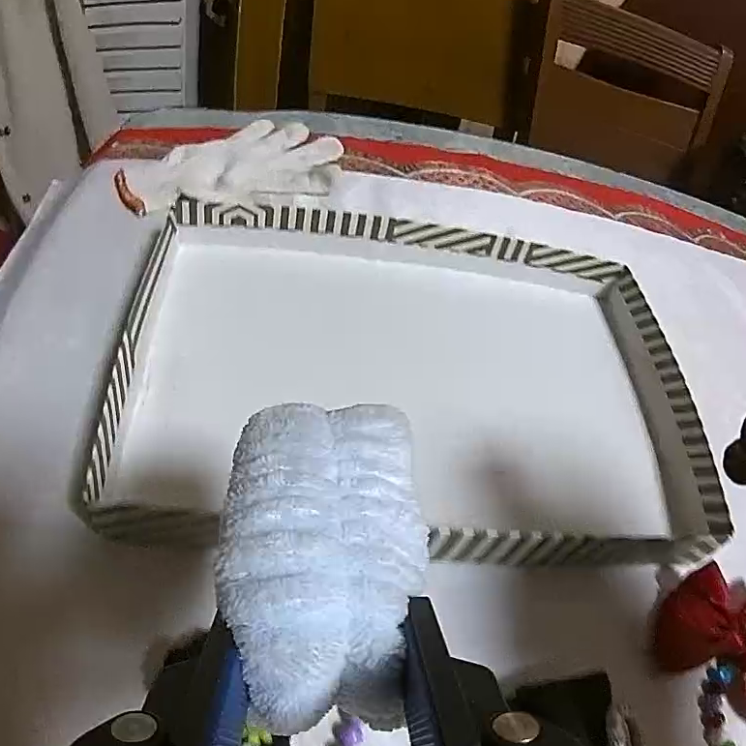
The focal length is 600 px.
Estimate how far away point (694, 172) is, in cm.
86.0
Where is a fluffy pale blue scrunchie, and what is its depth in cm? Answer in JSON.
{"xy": [319, 566], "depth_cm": 10.8}
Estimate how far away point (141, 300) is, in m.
0.31
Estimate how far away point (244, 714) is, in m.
0.10
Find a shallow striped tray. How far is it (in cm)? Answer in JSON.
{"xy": [691, 483], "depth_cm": 30.5}
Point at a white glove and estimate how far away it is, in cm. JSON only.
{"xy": [260, 160], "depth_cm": 45.1}
